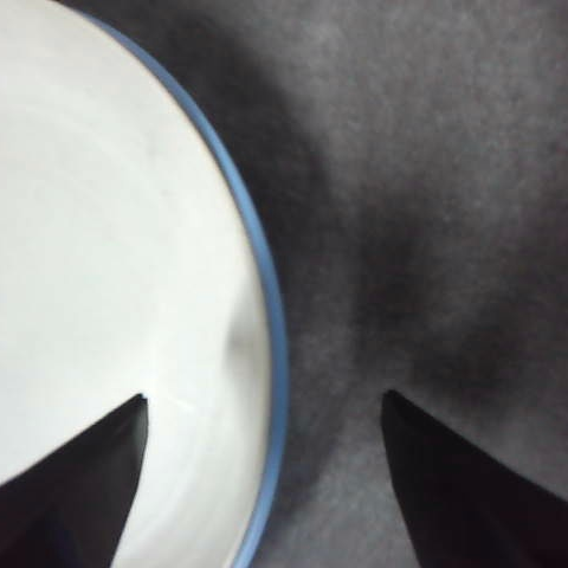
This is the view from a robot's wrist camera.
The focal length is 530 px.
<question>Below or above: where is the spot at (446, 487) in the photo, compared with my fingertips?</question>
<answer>below</answer>
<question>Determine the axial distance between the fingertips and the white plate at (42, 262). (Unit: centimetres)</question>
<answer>5.0cm</answer>
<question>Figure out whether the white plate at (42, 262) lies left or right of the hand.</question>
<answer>left</answer>
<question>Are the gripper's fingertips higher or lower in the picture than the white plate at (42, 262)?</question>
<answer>lower</answer>
